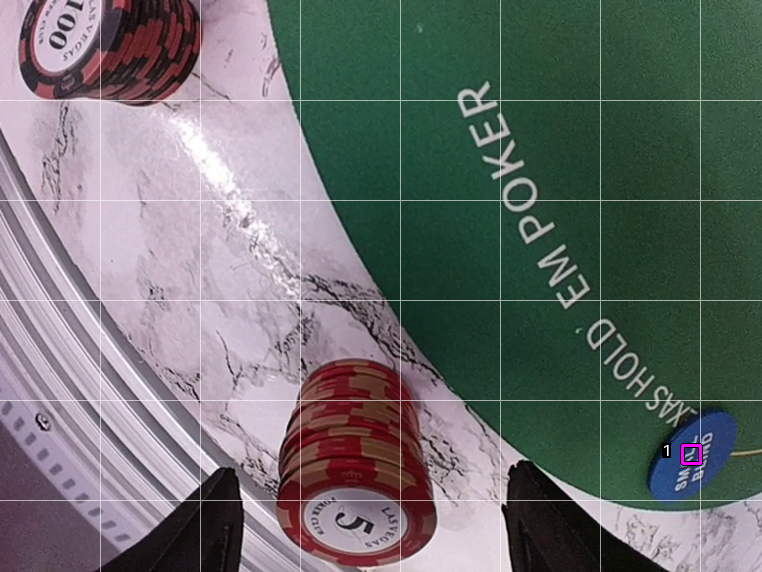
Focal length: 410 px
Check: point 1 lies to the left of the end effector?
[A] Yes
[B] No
B
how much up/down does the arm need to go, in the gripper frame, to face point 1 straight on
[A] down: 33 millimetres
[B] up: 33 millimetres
A
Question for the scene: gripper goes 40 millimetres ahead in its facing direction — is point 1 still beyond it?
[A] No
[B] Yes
A
